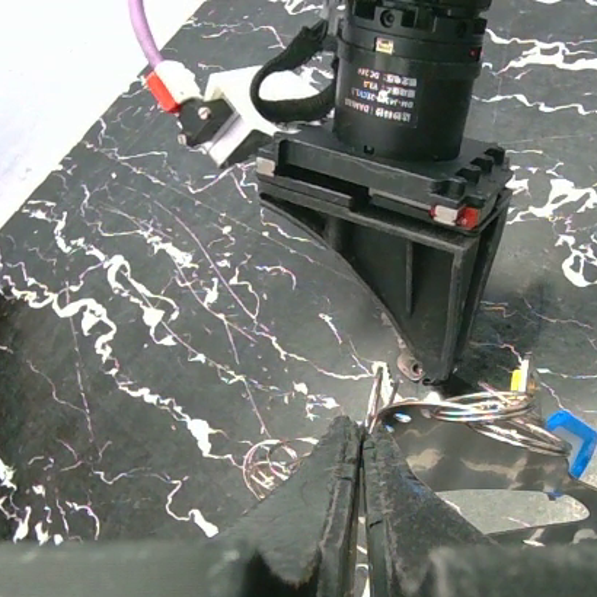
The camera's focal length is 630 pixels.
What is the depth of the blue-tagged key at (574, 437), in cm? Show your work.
Real size ≈ 2.6 cm
Edge pixels: (561, 411), (588, 462)
Size in pixels = √((588 − 561)² + (462 − 411)²) = 58 px
Distance from the camera = focal length × real size / size in pixels = 630 × 2.6 / 58 = 28.2 cm
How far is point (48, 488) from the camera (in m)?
0.402
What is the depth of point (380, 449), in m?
0.117
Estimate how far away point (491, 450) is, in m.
0.291
